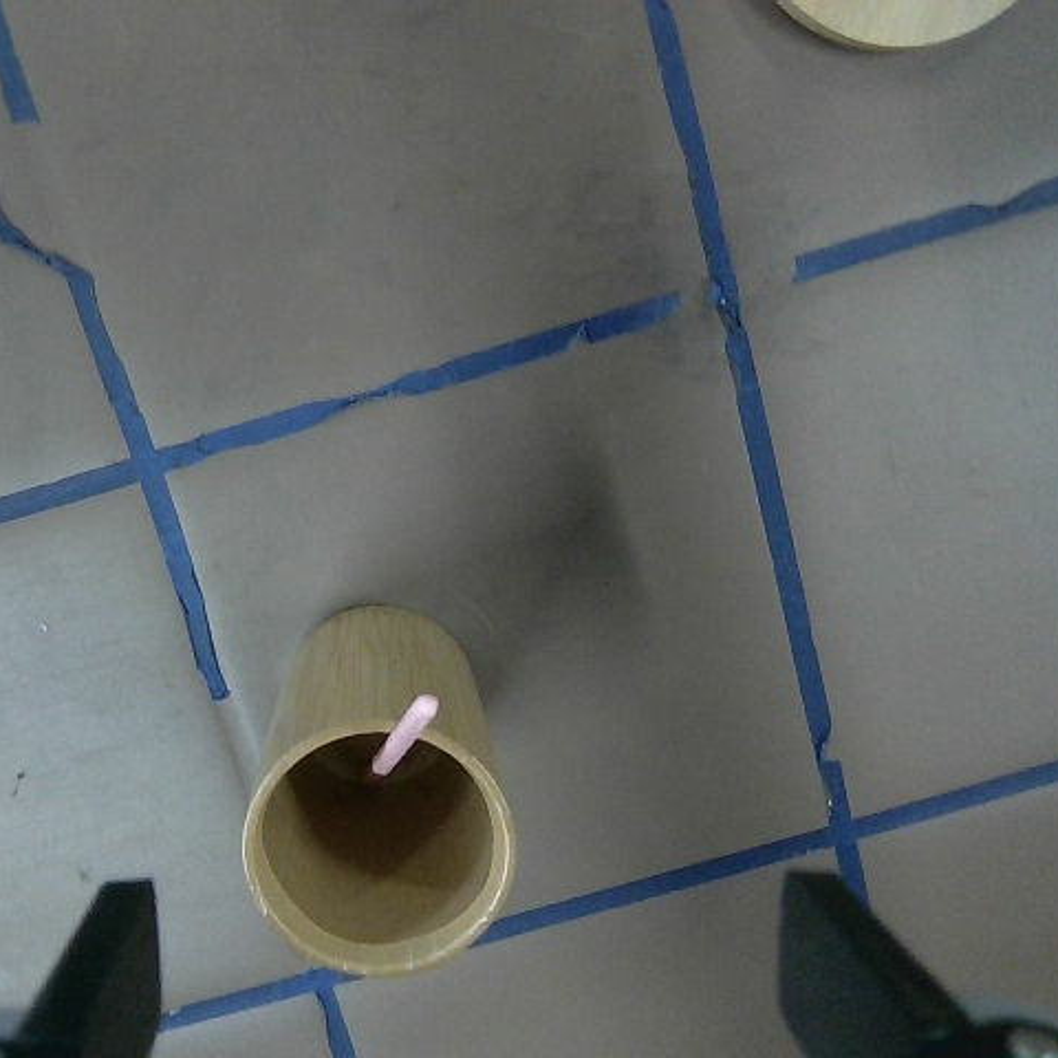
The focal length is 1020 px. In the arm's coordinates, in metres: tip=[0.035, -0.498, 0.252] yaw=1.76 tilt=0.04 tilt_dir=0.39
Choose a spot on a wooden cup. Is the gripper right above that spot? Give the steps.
Wooden cup: pixel (380, 876)
Where the gripper would land: (415, 589)
Offset right in the picture ≈ -0.016 m
Offset up in the picture ≈ -0.087 m
Picture right, in the arm's axes = (cos(yaw), sin(yaw)) = (cos(1.76), sin(1.76)) = (-0.188, 0.982)
Picture up, in the arm's axes = (-sin(yaw), cos(yaw)) = (-0.982, -0.188)
Move = offset right × picture right + offset up × picture up = -0.016 × (-0.188, 0.982) + (-0.087) × (-0.982, -0.188) = (0.088, 0.001) m
Target = tip + move = (0.035, -0.498) + (0.088, 0.001) = (0.123, -0.497) m
Distance to move = √(0.088² + 0.001²) = 0.088 m
Lined up (within 0.02 m)? 0.088 ≥ 0.02, so no
